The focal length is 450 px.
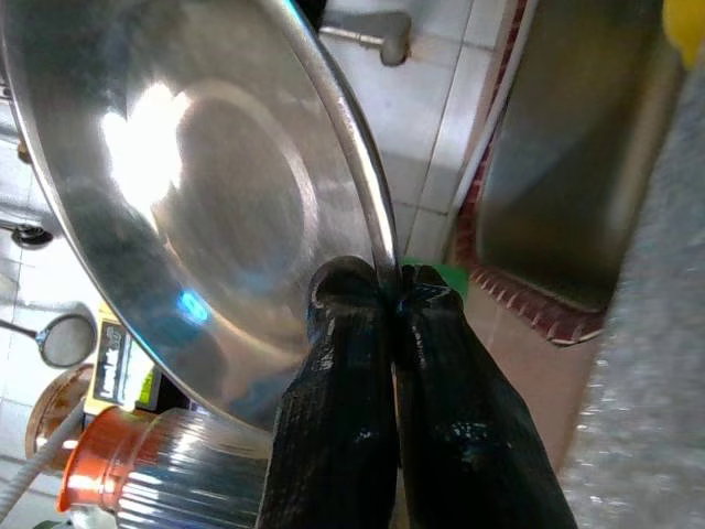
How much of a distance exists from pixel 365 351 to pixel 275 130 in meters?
0.095

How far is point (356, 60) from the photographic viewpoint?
52.5cm

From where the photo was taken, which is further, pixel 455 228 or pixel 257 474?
pixel 455 228

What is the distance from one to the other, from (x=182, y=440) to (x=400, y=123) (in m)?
0.404

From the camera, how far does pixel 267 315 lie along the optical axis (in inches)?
7.17

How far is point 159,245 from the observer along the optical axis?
203mm

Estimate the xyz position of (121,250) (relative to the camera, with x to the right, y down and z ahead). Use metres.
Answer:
(-0.107, -0.006, 0.201)

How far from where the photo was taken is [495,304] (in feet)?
0.901

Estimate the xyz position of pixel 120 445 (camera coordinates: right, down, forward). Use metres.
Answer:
(-0.179, 0.138, 0.334)

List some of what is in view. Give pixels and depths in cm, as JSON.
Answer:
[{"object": "bowl", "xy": [198, 198], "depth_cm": 18.6}]

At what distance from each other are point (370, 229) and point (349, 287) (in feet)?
0.043

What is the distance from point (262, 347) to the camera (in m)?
0.187

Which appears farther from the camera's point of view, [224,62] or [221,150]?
[221,150]

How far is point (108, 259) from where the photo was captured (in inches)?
7.82

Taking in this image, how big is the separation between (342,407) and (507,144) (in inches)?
16.30

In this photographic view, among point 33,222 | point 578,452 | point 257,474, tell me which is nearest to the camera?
point 578,452

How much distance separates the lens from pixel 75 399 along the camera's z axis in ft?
1.567

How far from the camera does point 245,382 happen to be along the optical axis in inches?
7.29
